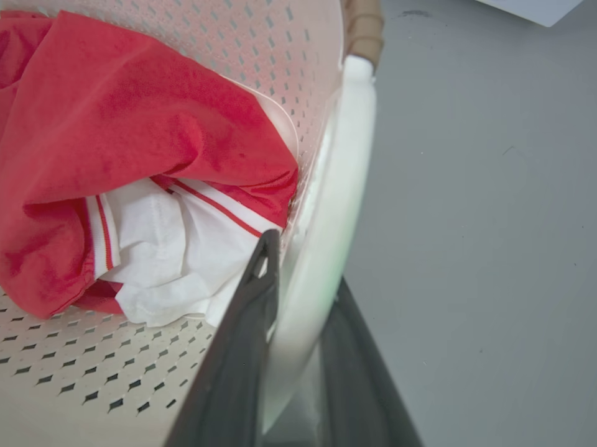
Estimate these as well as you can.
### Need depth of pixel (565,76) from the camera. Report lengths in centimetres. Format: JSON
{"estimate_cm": 43.3}

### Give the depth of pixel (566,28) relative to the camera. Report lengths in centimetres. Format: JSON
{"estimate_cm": 43.6}

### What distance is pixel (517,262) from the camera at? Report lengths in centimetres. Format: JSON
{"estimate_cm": 41.4}

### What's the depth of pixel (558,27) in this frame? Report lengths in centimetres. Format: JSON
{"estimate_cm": 43.7}

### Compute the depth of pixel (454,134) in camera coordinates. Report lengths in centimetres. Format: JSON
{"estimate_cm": 43.2}

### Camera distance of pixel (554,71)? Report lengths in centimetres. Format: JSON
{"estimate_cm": 43.4}

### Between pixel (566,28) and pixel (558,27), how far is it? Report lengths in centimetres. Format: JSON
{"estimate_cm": 1.3}

